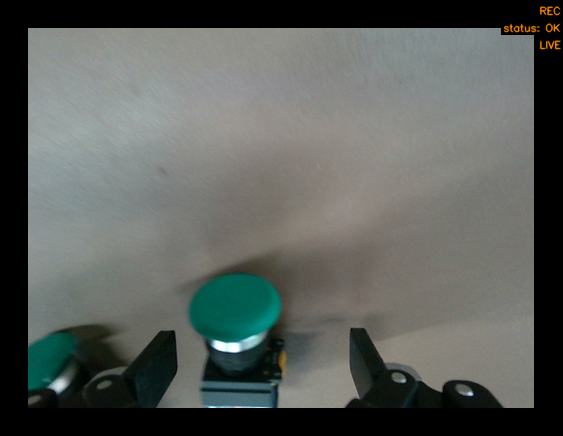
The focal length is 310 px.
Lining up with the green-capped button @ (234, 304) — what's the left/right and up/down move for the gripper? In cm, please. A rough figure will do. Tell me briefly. Go 1 cm to the left and 3 cm up.
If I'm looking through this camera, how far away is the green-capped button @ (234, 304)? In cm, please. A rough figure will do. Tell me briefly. Looks like 13 cm.
